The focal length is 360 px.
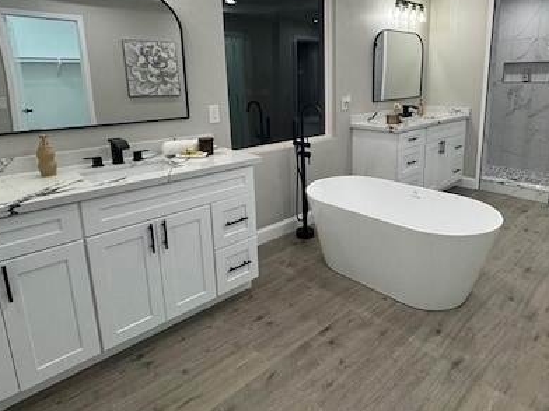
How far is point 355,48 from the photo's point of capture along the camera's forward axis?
3.29 meters

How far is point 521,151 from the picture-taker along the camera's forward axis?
13.3ft

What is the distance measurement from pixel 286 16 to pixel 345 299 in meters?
2.85

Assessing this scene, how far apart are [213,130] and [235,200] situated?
0.69 meters

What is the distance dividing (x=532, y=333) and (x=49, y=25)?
3101mm

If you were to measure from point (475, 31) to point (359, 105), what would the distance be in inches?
67.6

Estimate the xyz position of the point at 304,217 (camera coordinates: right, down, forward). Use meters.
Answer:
(0.30, 0.08, 3.23)

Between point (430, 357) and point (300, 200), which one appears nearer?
point (430, 357)

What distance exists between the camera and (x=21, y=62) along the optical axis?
1870mm

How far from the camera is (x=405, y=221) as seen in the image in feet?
9.07

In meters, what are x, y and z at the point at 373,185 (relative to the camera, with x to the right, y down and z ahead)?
(0.85, -0.19, 2.92)

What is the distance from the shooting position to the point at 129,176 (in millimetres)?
1891

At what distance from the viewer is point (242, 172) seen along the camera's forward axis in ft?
7.24

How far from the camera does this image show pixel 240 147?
3.02 m

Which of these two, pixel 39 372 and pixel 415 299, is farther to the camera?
pixel 415 299

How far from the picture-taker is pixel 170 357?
6.75 ft

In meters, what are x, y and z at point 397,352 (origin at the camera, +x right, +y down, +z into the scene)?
(0.66, 0.75, 1.93)

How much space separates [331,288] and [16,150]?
78.0 inches

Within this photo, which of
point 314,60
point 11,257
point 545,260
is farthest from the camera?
point 314,60

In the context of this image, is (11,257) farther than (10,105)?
No

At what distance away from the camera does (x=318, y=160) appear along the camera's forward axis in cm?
339

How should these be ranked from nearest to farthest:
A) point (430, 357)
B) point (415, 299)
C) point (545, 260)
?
point (430, 357) < point (415, 299) < point (545, 260)

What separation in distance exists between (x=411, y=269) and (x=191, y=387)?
132cm
